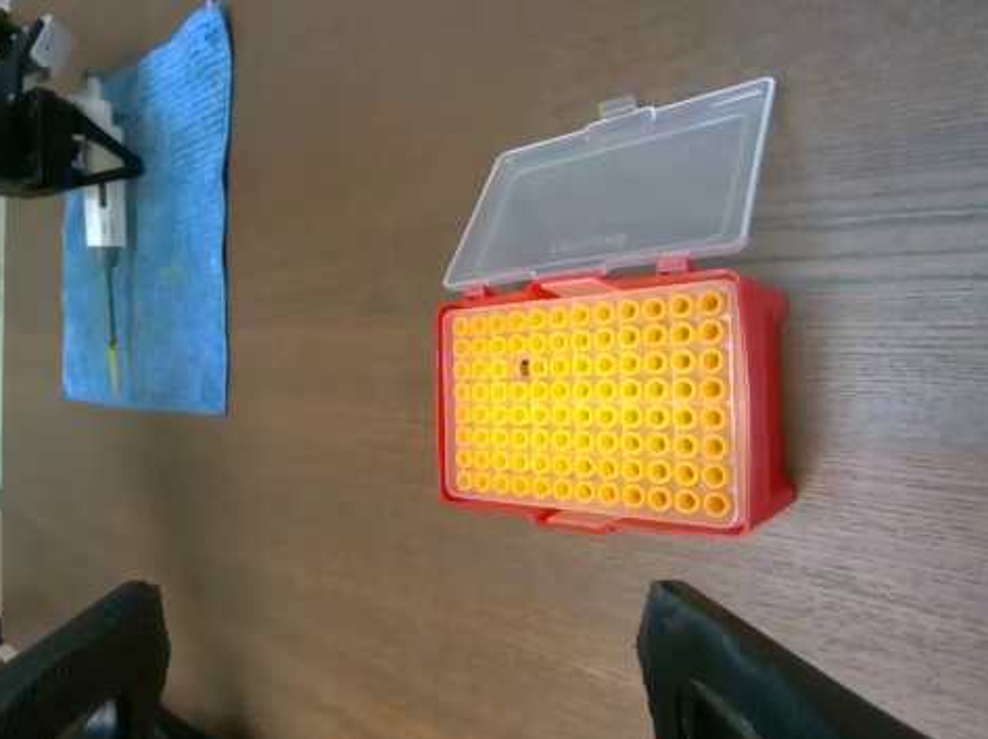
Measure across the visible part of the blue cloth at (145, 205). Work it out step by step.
Real size: about 29.8 cm
Edges: (143, 407), (148, 54)
Size in the image = sqrt((148 - 143)^2 + (407 - 54)^2) = 353 px
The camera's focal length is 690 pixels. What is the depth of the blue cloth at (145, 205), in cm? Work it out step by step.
Distance from the camera = focal length * real size / size in the image = 690 * 29.8 / 353 = 58.2 cm
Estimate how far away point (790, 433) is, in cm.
24.9
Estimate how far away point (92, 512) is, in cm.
66.6
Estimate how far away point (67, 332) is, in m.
0.70
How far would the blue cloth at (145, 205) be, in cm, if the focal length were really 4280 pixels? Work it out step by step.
Distance from the camera = focal length * real size / size in the image = 4280 * 29.8 / 353 = 361.3 cm
